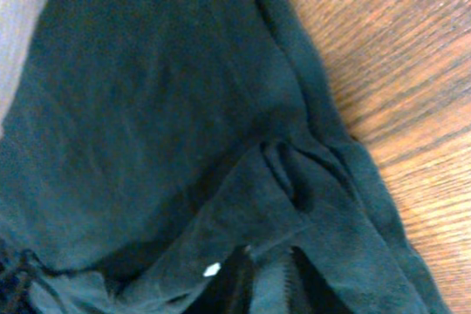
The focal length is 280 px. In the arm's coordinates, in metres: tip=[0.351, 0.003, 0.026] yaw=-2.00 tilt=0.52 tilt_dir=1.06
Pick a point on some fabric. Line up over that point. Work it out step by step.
Fabric: pixel (177, 157)
Where the gripper would land: (298, 220)
Offset right in the picture ≈ -0.076 m
Offset up in the picture ≈ 0.009 m
Picture right, in the arm's axes = (cos(yaw), sin(yaw)) = (cos(-2.00), sin(-2.00)) = (-0.416, -0.909)
Picture up, in the arm's axes = (-sin(yaw), cos(yaw)) = (0.909, -0.416)
Move = offset right · picture right + offset up · picture up = -0.076 · (-0.416, -0.909) + 0.009 · (0.909, -0.416) = (0.040, 0.065) m
New position = tip + move = (0.351, 0.003) + (0.040, 0.065) = (0.391, 0.068) m
Length of the move = √(0.040² + 0.065²) = 0.076 m
Lined up already (within 0.02 m)? 0.076 ≥ 0.02, so no
